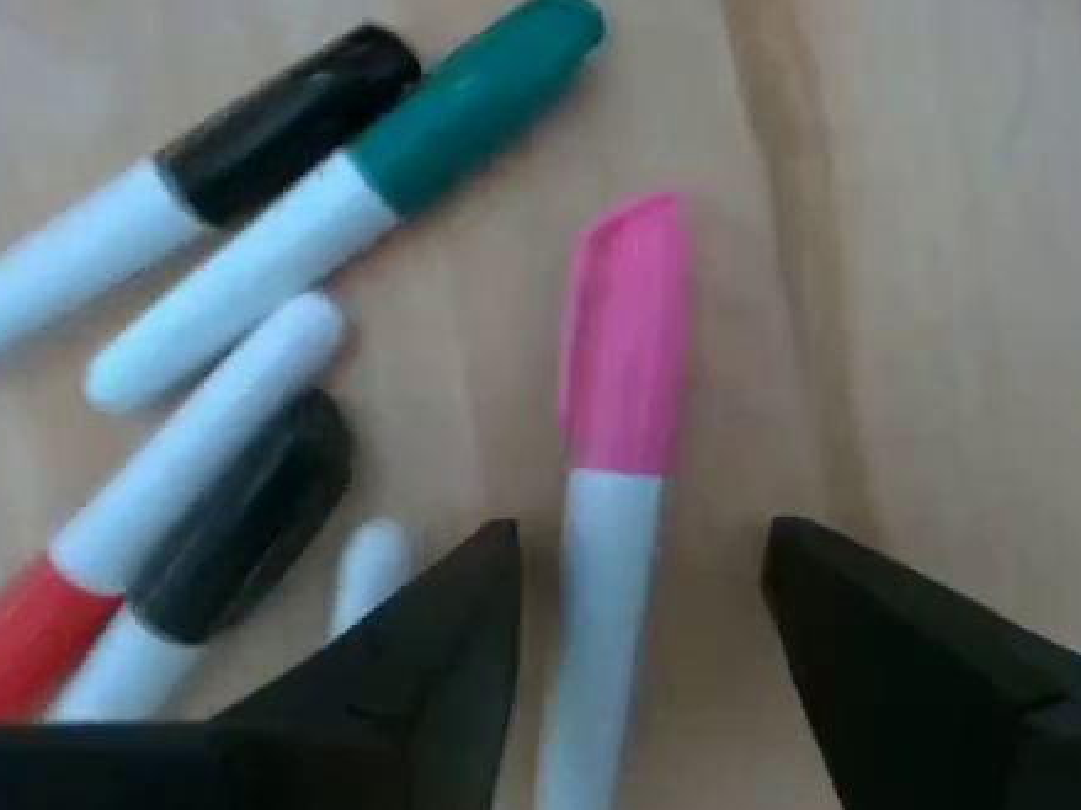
What is the distance between the camera and the white barrel at pixel <129, 225>?
[A] 5 inches
[B] 3 inches
A

